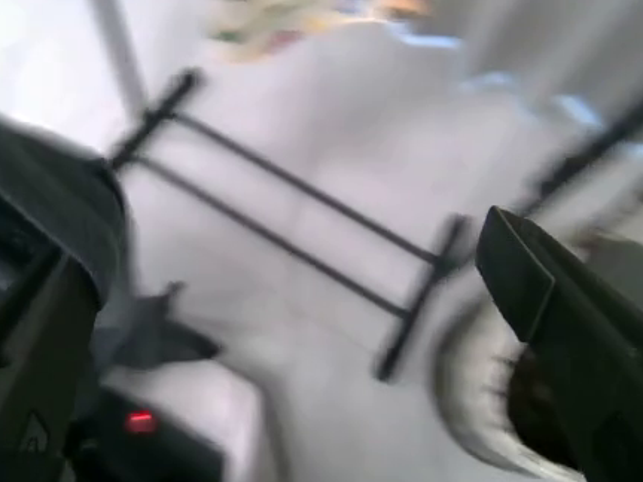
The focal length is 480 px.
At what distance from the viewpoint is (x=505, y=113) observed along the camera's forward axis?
3.970 feet

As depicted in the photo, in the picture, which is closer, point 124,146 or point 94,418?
point 94,418

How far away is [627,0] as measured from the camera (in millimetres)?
930

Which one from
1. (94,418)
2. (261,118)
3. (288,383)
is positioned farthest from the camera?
(261,118)

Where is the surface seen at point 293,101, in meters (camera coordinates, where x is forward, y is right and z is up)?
(1.133, -0.068, 0.332)

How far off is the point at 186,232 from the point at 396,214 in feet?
1.486

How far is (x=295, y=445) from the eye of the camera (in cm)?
86.9

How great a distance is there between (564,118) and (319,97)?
602mm

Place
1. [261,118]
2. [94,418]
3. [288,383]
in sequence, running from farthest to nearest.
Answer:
[261,118], [288,383], [94,418]

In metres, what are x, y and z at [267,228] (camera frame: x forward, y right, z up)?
(1.007, -0.117, 0.028)

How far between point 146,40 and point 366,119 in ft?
1.890

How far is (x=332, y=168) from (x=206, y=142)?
11.47 inches

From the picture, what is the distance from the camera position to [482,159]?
3.783 feet

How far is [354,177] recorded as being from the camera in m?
1.084

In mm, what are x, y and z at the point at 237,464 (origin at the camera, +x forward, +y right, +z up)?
(621, -111, -294)

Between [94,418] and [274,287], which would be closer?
[94,418]

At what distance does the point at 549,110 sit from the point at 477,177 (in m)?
0.279

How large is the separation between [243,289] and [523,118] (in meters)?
0.796

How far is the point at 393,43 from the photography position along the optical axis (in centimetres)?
123.4

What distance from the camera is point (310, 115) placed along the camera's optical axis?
112.5cm

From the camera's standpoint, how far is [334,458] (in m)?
0.870

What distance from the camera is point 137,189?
3.247ft
